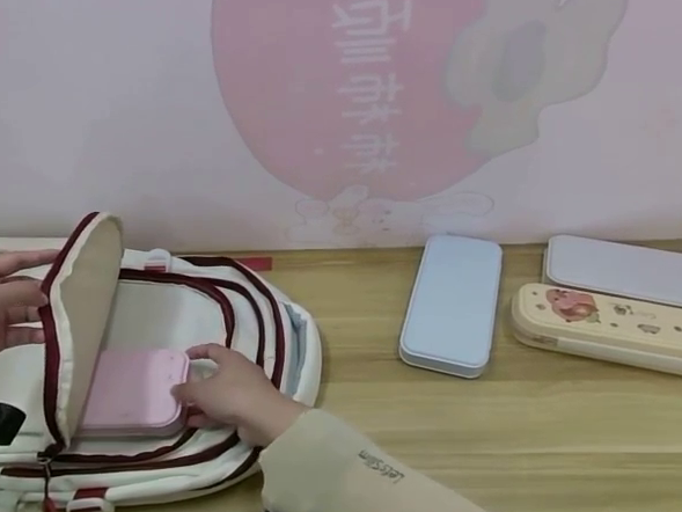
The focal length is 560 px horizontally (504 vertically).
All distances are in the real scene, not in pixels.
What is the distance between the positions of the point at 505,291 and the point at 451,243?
87 millimetres

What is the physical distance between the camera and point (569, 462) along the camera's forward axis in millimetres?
525

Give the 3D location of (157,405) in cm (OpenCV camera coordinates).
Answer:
(-16.9, 15.2, 50.8)

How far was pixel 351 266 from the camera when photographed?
0.72 m

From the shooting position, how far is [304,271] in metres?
0.71

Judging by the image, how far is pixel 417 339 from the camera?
59.7 centimetres

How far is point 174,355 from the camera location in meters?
0.55

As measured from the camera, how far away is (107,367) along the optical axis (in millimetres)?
537

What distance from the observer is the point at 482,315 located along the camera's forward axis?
2.019 ft

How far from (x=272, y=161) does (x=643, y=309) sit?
42.3 cm

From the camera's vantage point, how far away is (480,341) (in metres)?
0.59

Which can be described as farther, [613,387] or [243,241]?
[243,241]

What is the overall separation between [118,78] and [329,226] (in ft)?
1.00

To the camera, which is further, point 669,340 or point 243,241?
point 243,241

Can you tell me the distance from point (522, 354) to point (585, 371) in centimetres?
6.1

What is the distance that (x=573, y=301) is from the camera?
62.0 centimetres

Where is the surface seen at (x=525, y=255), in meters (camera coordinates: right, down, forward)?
(0.228, -0.002, 0.724)

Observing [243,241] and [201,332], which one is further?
[243,241]

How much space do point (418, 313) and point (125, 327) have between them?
12.56 inches

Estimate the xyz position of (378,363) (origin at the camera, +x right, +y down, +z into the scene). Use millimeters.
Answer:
(39, 127, 606)

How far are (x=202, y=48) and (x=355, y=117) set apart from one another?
0.520 ft
